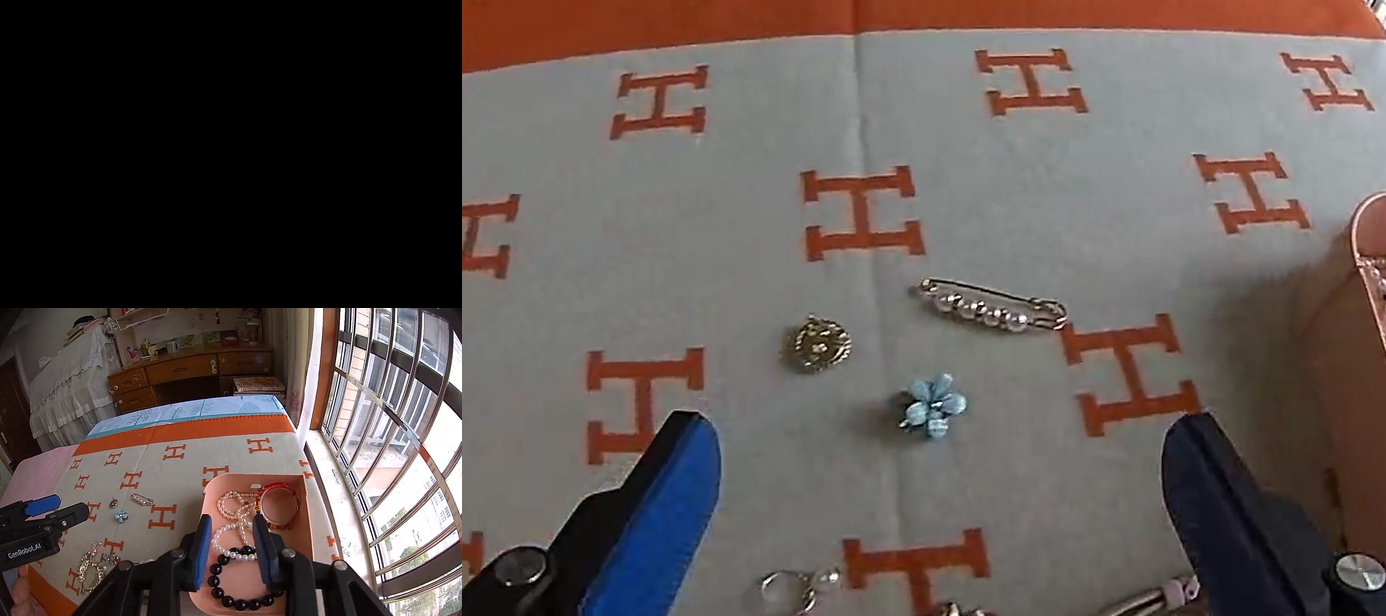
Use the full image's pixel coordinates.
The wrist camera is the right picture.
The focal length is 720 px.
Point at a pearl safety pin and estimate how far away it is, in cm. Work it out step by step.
Pixel: (993, 307)
Edges: (915, 294), (1066, 323)
Apparent size = √((1066 - 915)² + (323 - 294)²) = 154 px
Actual size ≈ 5.6 cm
Depth = focal length × actual size / apparent size = 720 × 5.6 / 154 = 26.2 cm
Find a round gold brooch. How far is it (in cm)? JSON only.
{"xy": [817, 343], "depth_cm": 24.7}
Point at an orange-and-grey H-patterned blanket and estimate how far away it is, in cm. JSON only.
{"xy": [727, 195], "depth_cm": 28.4}
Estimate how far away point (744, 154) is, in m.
0.297
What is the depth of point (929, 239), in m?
0.278
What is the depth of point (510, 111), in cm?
30.7
